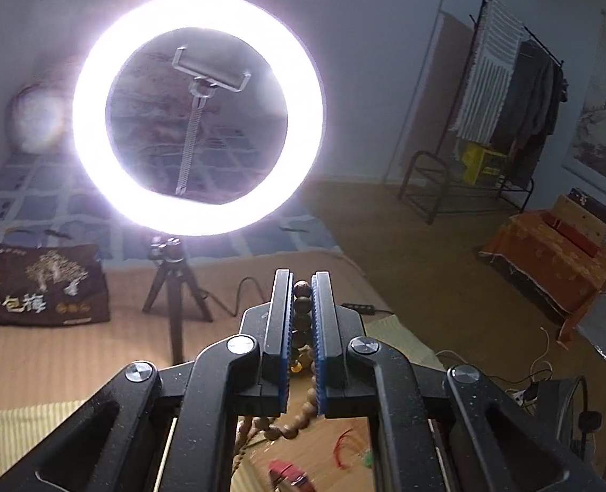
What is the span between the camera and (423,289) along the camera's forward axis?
1.348m

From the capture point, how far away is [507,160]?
2.083 m

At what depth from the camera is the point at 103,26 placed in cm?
94.1

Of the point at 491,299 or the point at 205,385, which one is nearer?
the point at 205,385

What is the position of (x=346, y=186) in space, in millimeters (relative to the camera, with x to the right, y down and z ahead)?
(288, -385, 2106)

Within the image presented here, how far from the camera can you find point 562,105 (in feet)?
7.220

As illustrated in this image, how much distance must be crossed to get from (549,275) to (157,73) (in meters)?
1.906

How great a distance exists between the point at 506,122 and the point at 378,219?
1233 mm

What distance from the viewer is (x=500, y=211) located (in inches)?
98.59

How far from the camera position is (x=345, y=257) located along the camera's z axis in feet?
2.582

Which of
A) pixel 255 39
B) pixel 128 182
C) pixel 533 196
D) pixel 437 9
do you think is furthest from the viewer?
pixel 533 196

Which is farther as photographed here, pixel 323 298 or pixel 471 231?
pixel 471 231

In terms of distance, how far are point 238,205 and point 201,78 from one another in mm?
145

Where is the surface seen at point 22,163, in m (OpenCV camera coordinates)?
(-0.901, -0.220, 0.736)

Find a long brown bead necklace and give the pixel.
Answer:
(302, 305)

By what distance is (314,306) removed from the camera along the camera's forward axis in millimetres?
104

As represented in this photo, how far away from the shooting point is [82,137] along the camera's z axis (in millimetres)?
264

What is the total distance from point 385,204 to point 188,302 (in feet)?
5.460
